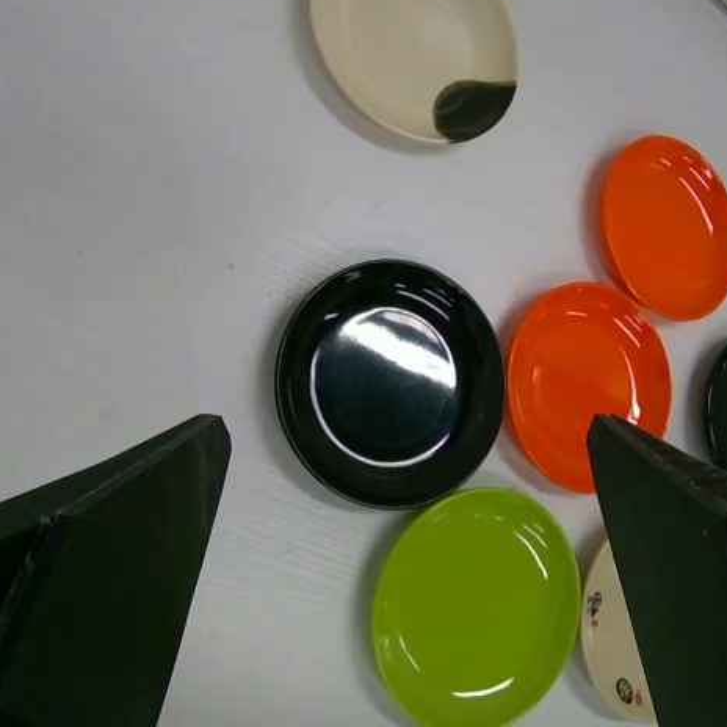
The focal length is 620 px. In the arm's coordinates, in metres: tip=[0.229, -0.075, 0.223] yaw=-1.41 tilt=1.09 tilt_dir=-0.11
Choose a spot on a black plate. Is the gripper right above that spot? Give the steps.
Black plate: at (387, 370)
Spot straight below the gripper: (245, 435)
Error right in the image: about 0.084 m
Error up in the image: about 0.040 m
Image right, in the arm's axes = (cos(yaw), sin(yaw)) = (cos(-1.41), sin(-1.41)) = (0.160, -0.987)
Image up, in the arm's axes = (-sin(yaw), cos(yaw)) = (0.987, 0.160)
Move = error right * image right + error up * image up = 0.084 * (0.160, -0.987) + 0.040 * (0.987, 0.160) = (0.053, -0.077) m
New position = tip + move = (0.229, -0.075) + (0.053, -0.077) = (0.282, -0.152) m
Length of the move = sqrt(0.053^2 + (-0.077)^2) = 0.093 m
Lined up (within 0.02 m)? 0.093 >= 0.02, so no
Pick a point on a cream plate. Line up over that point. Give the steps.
Cream plate: at (419, 49)
Spot straight below the gripper: (245, 435)
Error right in the image: about 0.102 m
Error up in the image: about 0.256 m
Image right, in the arm's axes = (cos(yaw), sin(yaw)) = (cos(-1.41), sin(-1.41)) = (0.160, -0.987)
Image up, in the arm's axes = (-sin(yaw), cos(yaw)) = (0.987, 0.160)
Move = error right * image right + error up * image up = 0.102 * (0.160, -0.987) + 0.256 * (0.987, 0.160) = (0.269, -0.060) m
New position = tip + move = (0.229, -0.075) + (0.269, -0.060) = (0.498, -0.135) m
Length of the move = sqrt(0.269^2 + (-0.060)^2) = 0.276 m
Lined up already (within 0.02 m)? 0.276 >= 0.02, so no
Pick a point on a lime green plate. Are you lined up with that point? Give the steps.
Lime green plate: at (478, 593)
Spot straight below the gripper: (245, 435)
Error right in the image: about 0.148 m
Error up in the image: about -0.101 m
Image right, in the arm's axes = (cos(yaw), sin(yaw)) = (cos(-1.41), sin(-1.41)) = (0.160, -0.987)
Image up, in the arm's axes = (-sin(yaw), cos(yaw)) = (0.987, 0.160)
Move = error right * image right + error up * image up = 0.148 * (0.160, -0.987) + (-0.101) * (0.987, 0.160) = (-0.076, -0.162) m
New position = tip + move = (0.229, -0.075) + (-0.076, -0.162) = (0.153, -0.237) m
Length of the move = sqrt((-0.076)^2 + (-0.162)^2) = 0.179 m
Lined up (within 0.02 m)? 0.179 >= 0.02, so no
